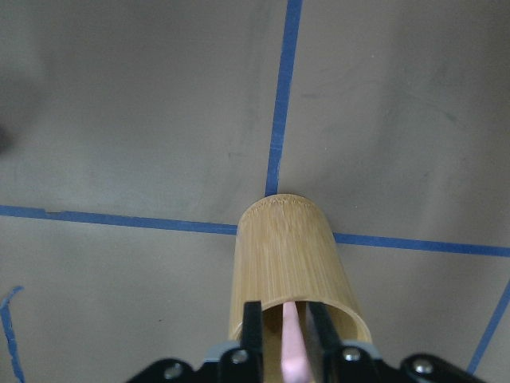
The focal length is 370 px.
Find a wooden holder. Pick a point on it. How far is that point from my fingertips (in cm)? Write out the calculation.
Where the fingertips would meet: at (283, 325), depth ≈ 16.0 cm
Wooden holder: at (288, 261), depth ≈ 22.0 cm
Ahead = object depth - fingertip depth = 22.0 - 16.0 = 6.0 cm
Right of the fingertips ≈ 0.7 cm
Down from the fingertips ≈ -1.6 cm
Straight-line distance = √(ahead² + right² + down²) = √(6.0² + 0.7² + (-1.6)²) = 6.2 cm
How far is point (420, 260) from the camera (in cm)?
33.4
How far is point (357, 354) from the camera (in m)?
0.113
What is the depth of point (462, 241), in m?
0.326
